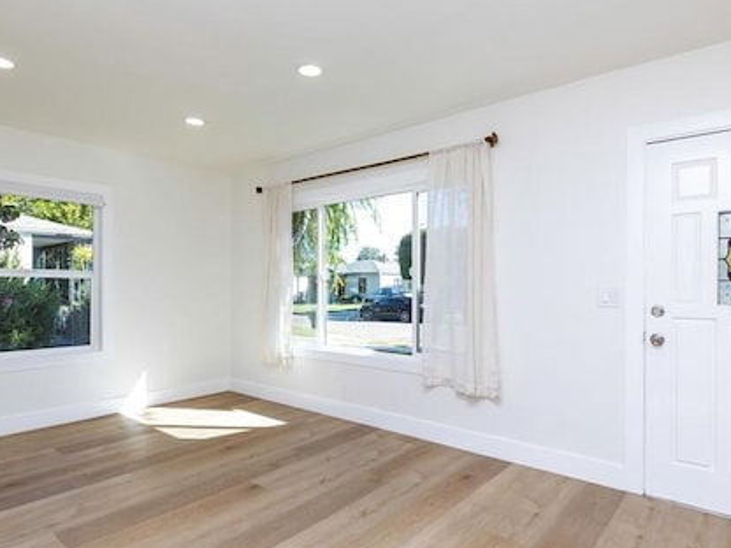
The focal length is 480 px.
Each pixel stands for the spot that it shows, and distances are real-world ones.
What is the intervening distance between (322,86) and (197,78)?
2.55 ft

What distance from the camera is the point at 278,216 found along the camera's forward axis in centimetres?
491

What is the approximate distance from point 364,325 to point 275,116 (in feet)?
6.51

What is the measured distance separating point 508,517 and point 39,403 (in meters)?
3.89

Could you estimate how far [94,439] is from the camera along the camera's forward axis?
3.73 m

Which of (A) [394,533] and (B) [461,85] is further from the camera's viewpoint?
(B) [461,85]

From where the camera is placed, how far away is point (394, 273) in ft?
13.9

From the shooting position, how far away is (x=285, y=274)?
4.85m

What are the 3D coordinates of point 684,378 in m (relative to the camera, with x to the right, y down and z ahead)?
(1.80, 0.59, 2.71)

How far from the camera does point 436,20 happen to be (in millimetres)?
2382

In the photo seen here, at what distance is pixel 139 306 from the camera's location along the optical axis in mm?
4741

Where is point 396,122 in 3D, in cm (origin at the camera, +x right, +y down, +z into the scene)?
(24, -120, 384)

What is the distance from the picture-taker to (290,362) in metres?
4.85

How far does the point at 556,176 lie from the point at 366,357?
2162mm

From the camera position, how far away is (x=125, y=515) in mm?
2524

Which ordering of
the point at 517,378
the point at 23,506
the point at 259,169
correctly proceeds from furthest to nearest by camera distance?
the point at 259,169
the point at 517,378
the point at 23,506

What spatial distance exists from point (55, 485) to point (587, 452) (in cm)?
331

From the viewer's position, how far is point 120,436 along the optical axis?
3830 millimetres

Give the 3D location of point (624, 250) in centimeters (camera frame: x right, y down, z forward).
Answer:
(156, -14, 291)

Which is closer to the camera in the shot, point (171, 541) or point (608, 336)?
point (171, 541)

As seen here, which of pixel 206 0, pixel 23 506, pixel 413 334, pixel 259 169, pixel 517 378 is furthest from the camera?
pixel 259 169

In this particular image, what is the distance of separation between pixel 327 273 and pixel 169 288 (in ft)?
5.57

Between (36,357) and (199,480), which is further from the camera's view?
(36,357)
